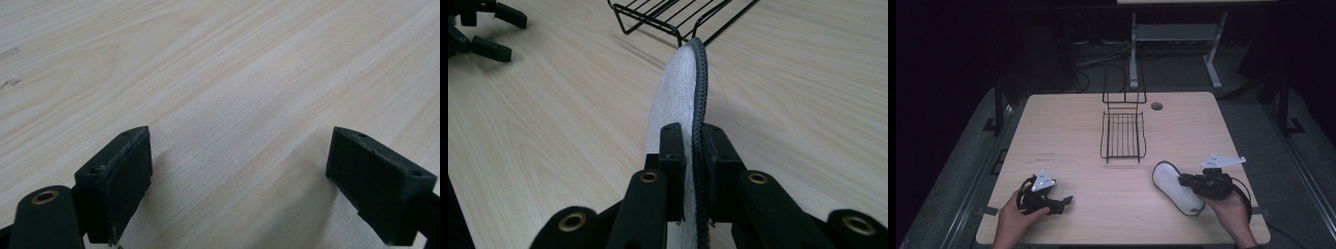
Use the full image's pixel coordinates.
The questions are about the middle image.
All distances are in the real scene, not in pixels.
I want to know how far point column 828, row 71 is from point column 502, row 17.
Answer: About 44.1 centimeters
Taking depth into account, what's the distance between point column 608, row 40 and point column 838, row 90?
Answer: About 27.0 centimeters
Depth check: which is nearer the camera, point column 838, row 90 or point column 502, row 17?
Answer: Point column 838, row 90
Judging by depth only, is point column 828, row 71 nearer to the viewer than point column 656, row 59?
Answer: Yes
